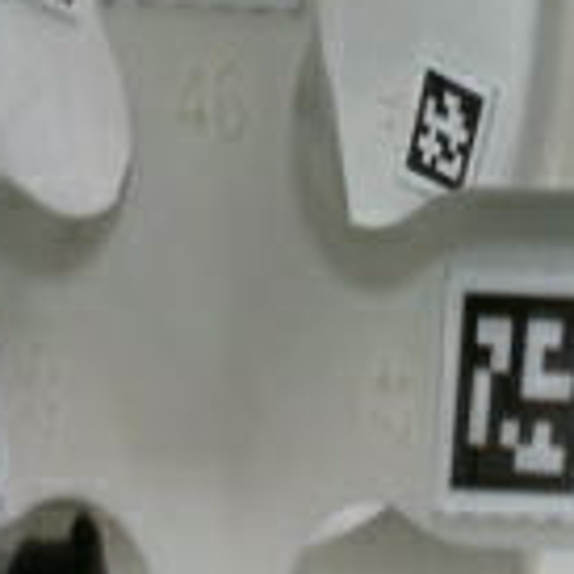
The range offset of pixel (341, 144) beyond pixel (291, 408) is 11 centimetres.
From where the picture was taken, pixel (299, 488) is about 10 centimetres away.
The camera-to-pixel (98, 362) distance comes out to 10 centimetres.
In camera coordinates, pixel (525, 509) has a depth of 10 centimetres.
